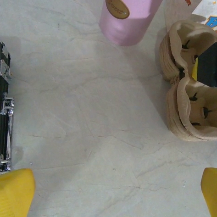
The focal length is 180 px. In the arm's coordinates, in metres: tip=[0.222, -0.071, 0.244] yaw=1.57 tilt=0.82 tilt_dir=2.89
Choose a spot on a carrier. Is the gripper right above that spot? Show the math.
Carrier: pixel (201, 114)
Where the gripper would land: (83, 174)
Error right in the image ~ 0.203 m
Error up in the image ~ 0.099 m
Image right, in the arm's axes = (cos(yaw), sin(yaw)) = (cos(1.57), sin(1.57)) = (0.001, 1.000)
Image up, in the arm's axes = (-sin(yaw), cos(yaw)) = (-1.000, 0.001)
Move = error right * image right + error up * image up = 0.203 * (0.001, 1.000) + 0.099 * (-1.000, 0.001) = (-0.099, 0.203) m
Goal = tip + move = (0.222, -0.071) + (-0.099, 0.203) = (0.123, 0.132) m
Distance to move = sqrt((-0.099)**2 + 0.203**2) = 0.226 m
Lined up (within 0.02 m)? 0.226 >= 0.02, so no
